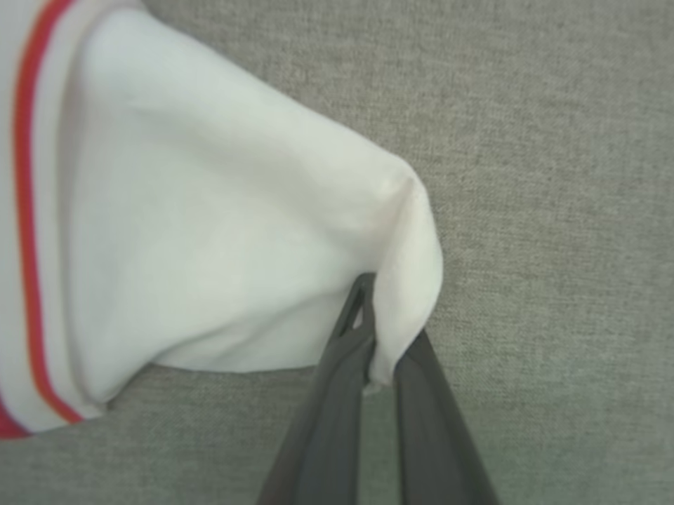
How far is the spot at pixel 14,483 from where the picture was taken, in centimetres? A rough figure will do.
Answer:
10cm
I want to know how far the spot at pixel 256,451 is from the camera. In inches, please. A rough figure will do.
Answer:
4in
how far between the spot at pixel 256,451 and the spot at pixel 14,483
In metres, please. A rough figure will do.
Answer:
0.07m
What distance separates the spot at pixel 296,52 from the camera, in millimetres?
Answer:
89mm
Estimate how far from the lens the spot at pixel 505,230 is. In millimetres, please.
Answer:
94mm
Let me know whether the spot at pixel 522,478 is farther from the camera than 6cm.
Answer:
Yes
